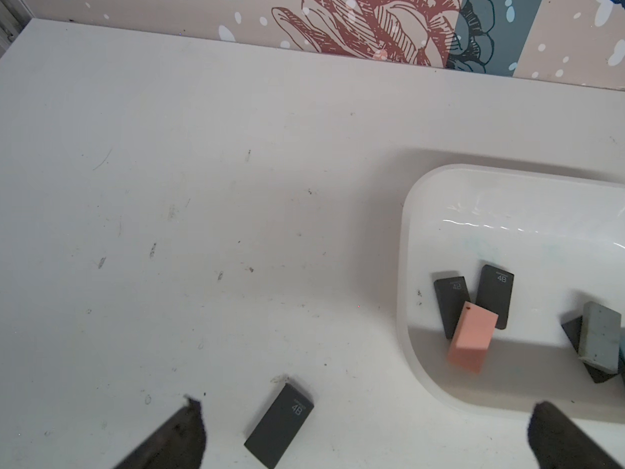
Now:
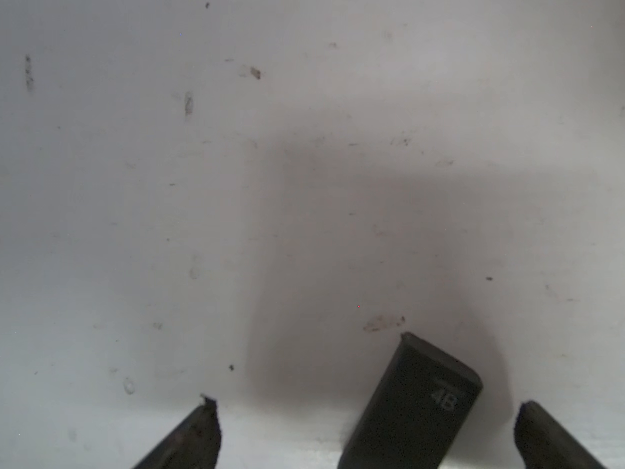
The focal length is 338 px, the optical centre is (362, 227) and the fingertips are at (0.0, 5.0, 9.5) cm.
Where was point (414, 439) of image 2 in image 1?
[281, 429]
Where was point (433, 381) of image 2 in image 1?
[293, 400]
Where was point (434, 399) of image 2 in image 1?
[292, 409]
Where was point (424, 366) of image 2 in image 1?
[291, 393]
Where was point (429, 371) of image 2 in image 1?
[292, 396]
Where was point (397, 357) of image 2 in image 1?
[281, 392]
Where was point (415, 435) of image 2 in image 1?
[282, 427]
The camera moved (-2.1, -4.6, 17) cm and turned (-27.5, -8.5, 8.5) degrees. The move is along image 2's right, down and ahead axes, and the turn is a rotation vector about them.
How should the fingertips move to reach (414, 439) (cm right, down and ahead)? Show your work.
Match in image 1: (281, 429)
Lens distortion: small
With the camera's turn undone = (281, 429) rotated by (27.5, 8.5, -8.5) degrees = (356, 250)
Parallax in y = 250 − 439 = -189 px
Pixels from centre = 250 − 227 = 23 px
Depth = (focal length × move down − pixels from centre × move ahead) ÷ parallax = (338 × (-4.6) − 23 × 17) ÷ (-189) = (-1554.8 − 391) ÷ (-189) = -1945.8 ÷ (-189) = 10.3 cm
Right of the camera ≈ 1.6 cm
Down from the camera ≈ 6.1 cm
Offset = (right, down, depth) − fingertips = (1.6, 6.1, 10.3) − (0.0, 5.0, 9.5) = (1.6, 1.1, 0.8) cm
Would closing now pinch that exact spot? maybe
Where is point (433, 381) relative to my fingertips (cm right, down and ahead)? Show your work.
Match in image 1: (293, 400)
Lens distortion: small
With the camera's turn undone = (293, 400) rotated by (27.5, 8.5, -8.5) degrees = (361, 227)
Parallax in y = 227 − 381 = -154 px
Pixels from centre = 227 − 227 = 0 px
Depth = (focal length × move down − pixels from centre × move ahead) ÷ parallax = (338 × (-4.6) − 0 × 17) ÷ (-154) = (-1554.8 − 0) ÷ (-154) = -1554.8 ÷ (-154) = 10.1 cm
Right of the camera ≈ 2.1 cm
Down from the camera ≈ 4.3 cm
Offset = (right, down, depth) − fingertips = (2.1, 4.3, 10.1) − (0.0, 5.0, 9.5) = (2.1, -0.7, 0.6) cm
Would closing now pinch that exact spot? maybe
